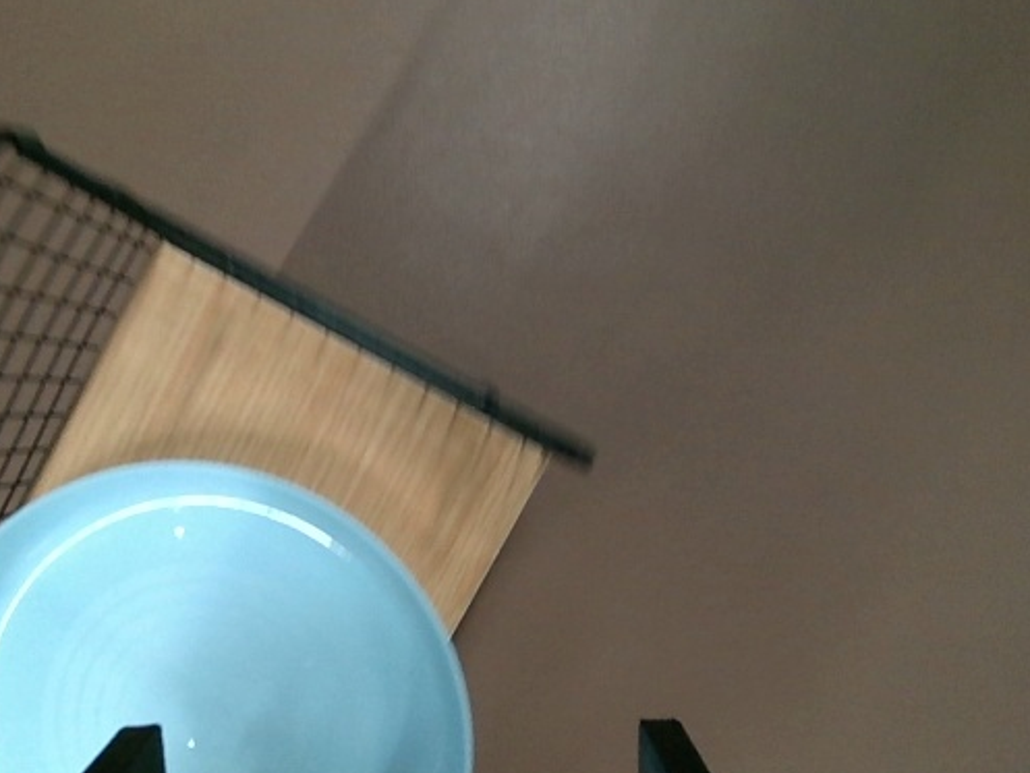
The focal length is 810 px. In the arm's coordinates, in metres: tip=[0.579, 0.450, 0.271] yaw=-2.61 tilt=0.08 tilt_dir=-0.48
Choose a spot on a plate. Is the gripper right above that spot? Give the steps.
Plate: pixel (204, 599)
Going straight down, the gripper lands at: (430, 613)
Offset right in the picture: about -0.075 m
Offset up in the picture: about 0.002 m
Picture right, in the arm's axes = (cos(yaw), sin(yaw)) = (cos(-2.61), sin(-2.61)) = (-0.862, -0.507)
Picture up, in the arm's axes = (-sin(yaw), cos(yaw)) = (0.507, -0.862)
Move = offset right * picture right + offset up * picture up = -0.075 * (-0.862, -0.507) + 0.002 * (0.507, -0.862) = (0.066, 0.036) m
Goal = tip + move = (0.579, 0.450) + (0.066, 0.036) = (0.645, 0.486) m
Length of the move = sqrt(0.066^2 + 0.036^2) = 0.075 m
Lined up (within 0.02 m)? 0.075 >= 0.02, so no
